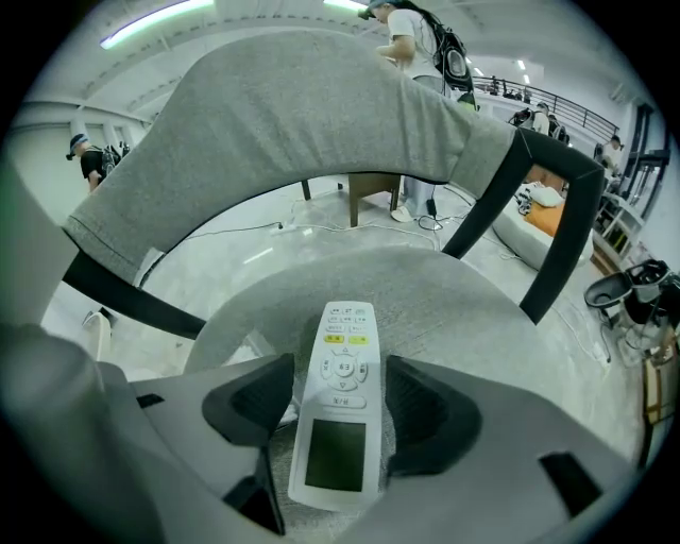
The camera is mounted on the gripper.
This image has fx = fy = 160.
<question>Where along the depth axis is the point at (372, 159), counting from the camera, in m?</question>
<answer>approx. 0.215 m</answer>
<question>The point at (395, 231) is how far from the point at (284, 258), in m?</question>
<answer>approx. 0.755 m</answer>
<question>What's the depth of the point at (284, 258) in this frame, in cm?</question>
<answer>approx. 94.2 cm</answer>
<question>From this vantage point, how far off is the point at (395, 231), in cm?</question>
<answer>approx. 104.3 cm</answer>
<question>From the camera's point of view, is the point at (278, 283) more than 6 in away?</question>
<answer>yes</answer>
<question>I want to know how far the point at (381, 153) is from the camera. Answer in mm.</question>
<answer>approx. 205 mm</answer>
